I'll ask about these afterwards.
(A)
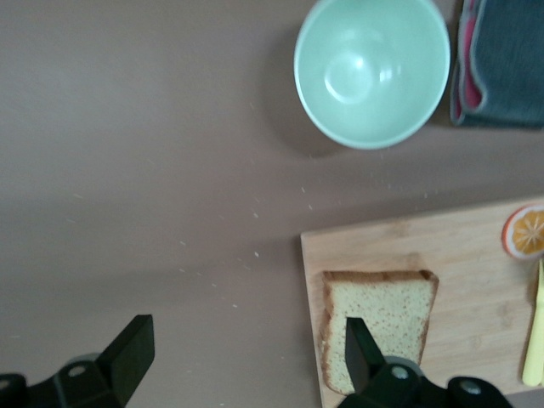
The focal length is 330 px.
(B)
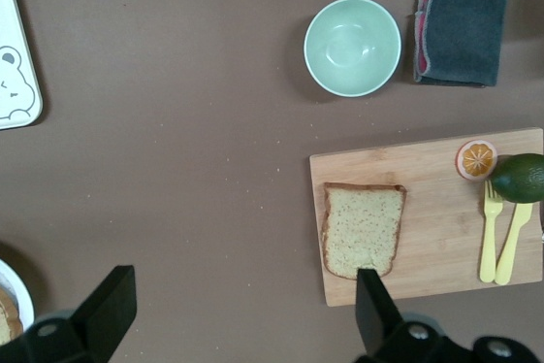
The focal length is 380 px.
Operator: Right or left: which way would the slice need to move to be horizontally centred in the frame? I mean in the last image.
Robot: left
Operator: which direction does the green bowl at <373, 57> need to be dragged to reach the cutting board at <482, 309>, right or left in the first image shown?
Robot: right
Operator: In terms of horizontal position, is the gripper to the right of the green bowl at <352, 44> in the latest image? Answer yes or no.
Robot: No
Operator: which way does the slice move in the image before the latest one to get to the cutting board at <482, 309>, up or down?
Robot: down
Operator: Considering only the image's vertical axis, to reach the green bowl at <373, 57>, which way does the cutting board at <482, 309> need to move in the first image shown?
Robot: up
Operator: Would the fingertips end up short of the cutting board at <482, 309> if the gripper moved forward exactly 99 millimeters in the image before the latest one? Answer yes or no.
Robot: Yes
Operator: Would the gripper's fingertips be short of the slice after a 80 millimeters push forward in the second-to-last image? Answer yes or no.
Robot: Yes
